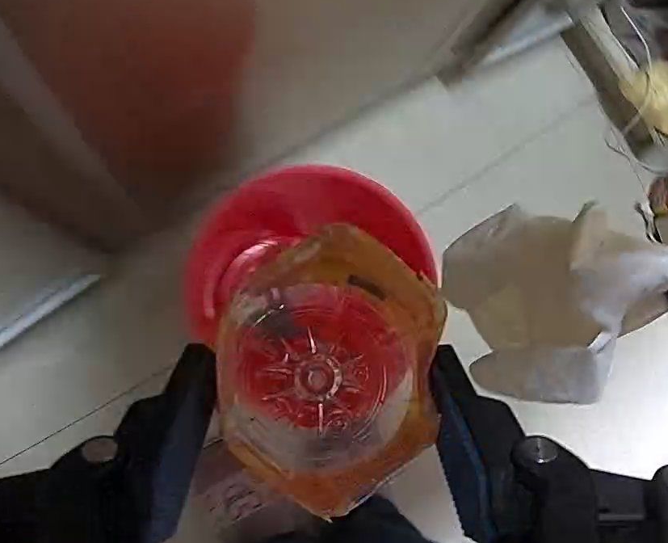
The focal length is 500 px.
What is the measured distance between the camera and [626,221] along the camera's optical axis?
0.75 m

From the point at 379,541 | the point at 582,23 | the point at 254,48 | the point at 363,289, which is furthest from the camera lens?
the point at 582,23

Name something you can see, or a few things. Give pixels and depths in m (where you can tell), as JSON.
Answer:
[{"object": "red bin", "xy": [300, 204], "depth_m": 0.454}, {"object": "glove", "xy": [550, 311]}, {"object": "orange label", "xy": [412, 293], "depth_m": 0.117}]

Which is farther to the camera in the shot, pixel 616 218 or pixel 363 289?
pixel 616 218

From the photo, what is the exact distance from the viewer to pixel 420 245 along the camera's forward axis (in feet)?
1.33

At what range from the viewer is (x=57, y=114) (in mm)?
199

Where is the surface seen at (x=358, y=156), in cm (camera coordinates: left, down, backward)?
(-3.3, -15.2, -64.4)

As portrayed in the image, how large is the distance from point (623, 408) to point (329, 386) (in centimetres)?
79.7

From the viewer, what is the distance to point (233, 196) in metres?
0.37

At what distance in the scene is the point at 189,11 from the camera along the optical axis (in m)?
0.19

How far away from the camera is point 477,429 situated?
0.09 meters

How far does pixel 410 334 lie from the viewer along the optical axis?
11.5cm

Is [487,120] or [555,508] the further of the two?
[487,120]

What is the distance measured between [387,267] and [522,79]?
741 millimetres

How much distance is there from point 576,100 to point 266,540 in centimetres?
83.4

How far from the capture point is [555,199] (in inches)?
28.18

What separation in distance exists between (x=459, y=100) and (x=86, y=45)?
0.62 meters

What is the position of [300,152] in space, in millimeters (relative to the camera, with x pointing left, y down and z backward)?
(43, -153, -623)
